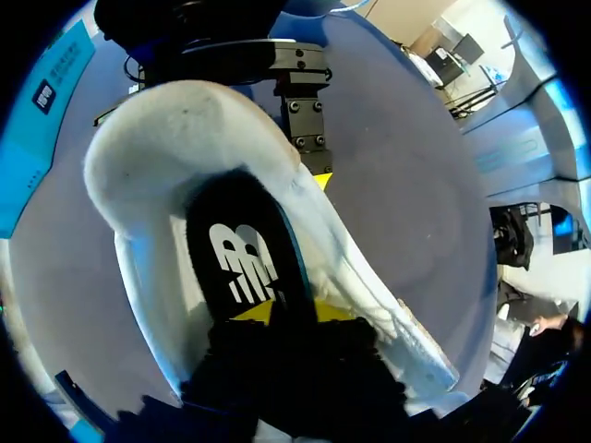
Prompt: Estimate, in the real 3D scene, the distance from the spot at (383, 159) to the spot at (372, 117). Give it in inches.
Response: 2.0 in

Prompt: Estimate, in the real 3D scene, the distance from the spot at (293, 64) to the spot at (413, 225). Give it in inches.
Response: 6.9 in

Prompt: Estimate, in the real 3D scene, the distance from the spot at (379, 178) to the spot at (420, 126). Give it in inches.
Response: 5.0 in

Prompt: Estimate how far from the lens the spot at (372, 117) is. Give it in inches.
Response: 6.9 in

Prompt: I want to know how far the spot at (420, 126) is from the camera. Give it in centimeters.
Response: 19.5 cm

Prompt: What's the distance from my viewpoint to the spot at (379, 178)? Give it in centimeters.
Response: 16.7 cm

